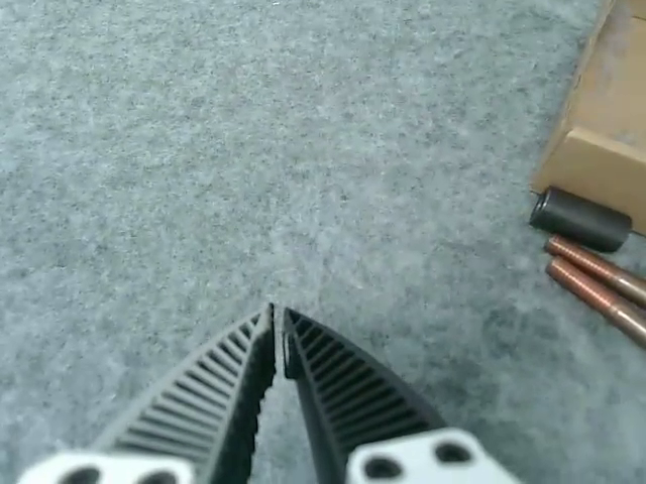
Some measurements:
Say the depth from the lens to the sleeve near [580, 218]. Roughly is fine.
Approx. 7 in

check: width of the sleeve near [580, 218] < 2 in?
Yep

